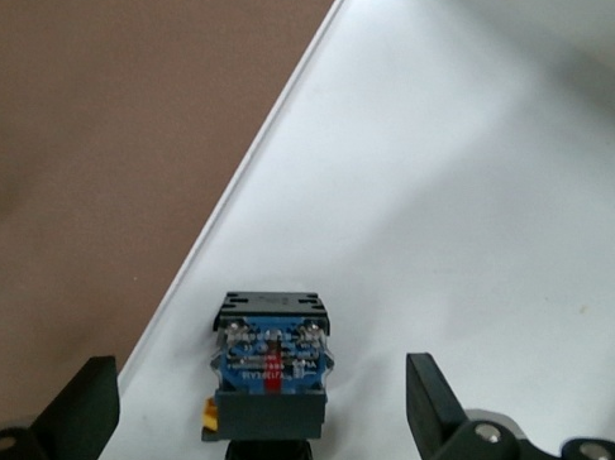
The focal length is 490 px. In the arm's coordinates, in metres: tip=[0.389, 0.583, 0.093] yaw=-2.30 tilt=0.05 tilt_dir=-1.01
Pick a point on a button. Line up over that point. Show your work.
Button: at (270, 367)
Where the gripper would land: (262, 354)
Offset right in the image ~ 0.002 m
Offset up in the image ~ -0.004 m
Image right, in the arm's axes = (cos(yaw), sin(yaw)) = (cos(-2.30), sin(-2.30)) = (-0.666, -0.746)
Image up, in the arm's axes = (-sin(yaw), cos(yaw)) = (0.746, -0.666)
Move = offset right * image right + offset up * image up = 0.002 * (-0.666, -0.746) + (-0.004) * (0.746, -0.666) = (-0.004, 0.001) m
Goal = tip + move = (0.389, 0.583) + (-0.004, 0.001) = (0.385, 0.584) m
Length of the move = sqrt((-0.004)**2 + 0.001**2) = 0.004 m
Lined up to begin with (within 0.02 m)? 0.004 < 0.02, so yes
